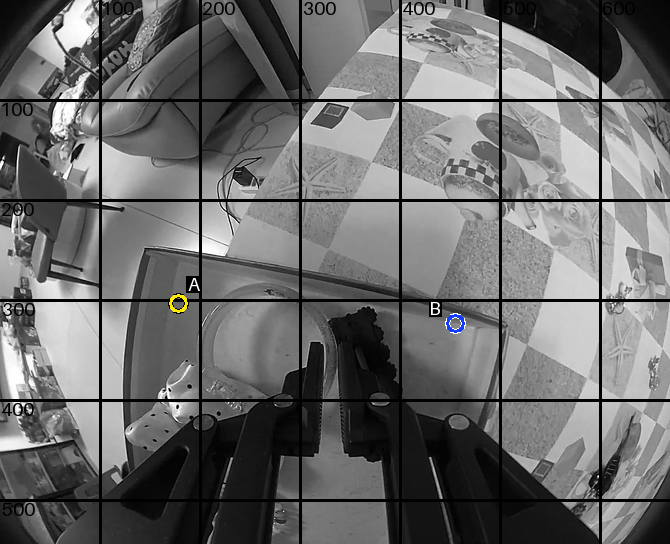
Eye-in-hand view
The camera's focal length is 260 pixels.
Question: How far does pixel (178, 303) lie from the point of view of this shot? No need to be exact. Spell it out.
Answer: one hundred sixty-five millimetres

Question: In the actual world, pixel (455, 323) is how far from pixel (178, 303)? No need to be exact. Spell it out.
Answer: one hundred eighty-one millimetres

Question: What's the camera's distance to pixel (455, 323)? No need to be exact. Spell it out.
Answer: one hundred twenty-four millimetres

